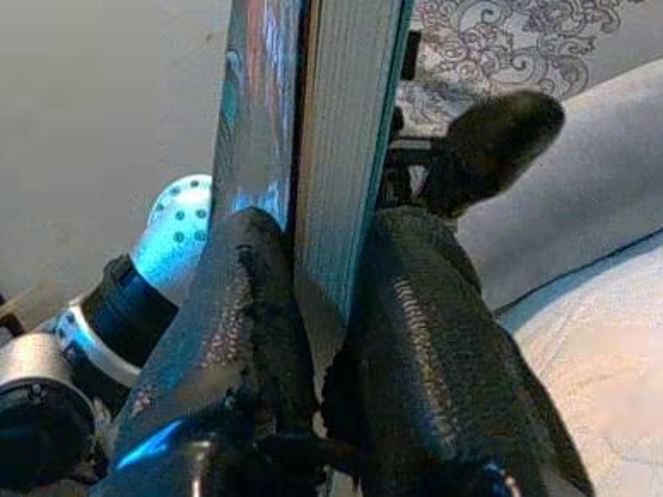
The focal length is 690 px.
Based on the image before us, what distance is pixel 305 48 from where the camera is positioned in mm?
69

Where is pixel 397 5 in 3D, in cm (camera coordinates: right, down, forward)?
(0.6, -2.3, 6.5)

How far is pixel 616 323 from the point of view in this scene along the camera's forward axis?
25.30 inches

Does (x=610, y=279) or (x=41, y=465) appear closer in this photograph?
(x=41, y=465)

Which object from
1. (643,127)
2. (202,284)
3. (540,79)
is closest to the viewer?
(202,284)

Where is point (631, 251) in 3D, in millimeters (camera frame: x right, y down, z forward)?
(301, 1, 733)

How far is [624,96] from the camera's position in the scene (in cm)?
71.9

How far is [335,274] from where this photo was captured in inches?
3.09

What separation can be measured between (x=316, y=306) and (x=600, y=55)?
36.28 inches

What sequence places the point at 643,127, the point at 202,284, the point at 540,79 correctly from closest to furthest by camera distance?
the point at 202,284 < the point at 643,127 < the point at 540,79

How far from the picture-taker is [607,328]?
0.64 meters

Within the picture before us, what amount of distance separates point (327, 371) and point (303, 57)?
0.118ft

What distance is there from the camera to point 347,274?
0.258ft

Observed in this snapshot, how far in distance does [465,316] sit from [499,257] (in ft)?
2.23

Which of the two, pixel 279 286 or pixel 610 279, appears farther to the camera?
pixel 610 279

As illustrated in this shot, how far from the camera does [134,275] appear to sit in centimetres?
35.0

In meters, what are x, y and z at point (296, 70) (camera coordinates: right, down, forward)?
(-0.004, -0.019, 0.071)

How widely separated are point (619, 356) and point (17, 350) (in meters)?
0.47

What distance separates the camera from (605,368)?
1.960 feet

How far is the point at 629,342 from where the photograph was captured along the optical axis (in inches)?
23.92

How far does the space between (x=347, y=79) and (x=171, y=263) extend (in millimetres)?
283

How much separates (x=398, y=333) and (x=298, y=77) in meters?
0.03

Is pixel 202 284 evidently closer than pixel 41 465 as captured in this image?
Yes
